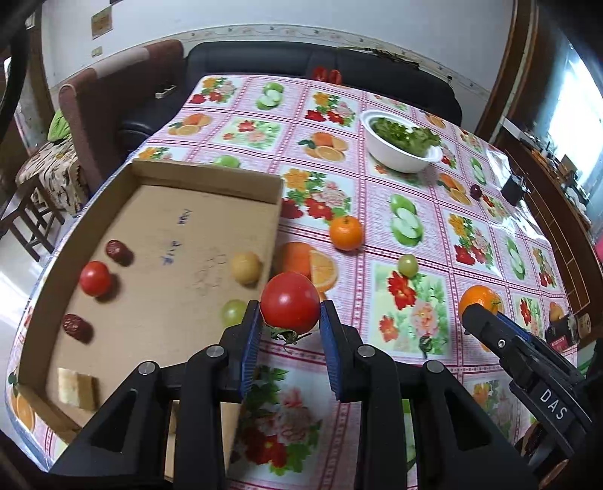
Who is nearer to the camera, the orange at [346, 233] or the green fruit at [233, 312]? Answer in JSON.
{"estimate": "green fruit"}
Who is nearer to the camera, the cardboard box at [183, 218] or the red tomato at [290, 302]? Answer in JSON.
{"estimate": "red tomato"}
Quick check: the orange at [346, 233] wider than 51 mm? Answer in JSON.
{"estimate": false}
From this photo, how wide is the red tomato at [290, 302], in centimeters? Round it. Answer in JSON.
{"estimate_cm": 3}
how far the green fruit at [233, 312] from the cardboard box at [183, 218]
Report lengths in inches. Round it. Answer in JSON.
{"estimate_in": 5}
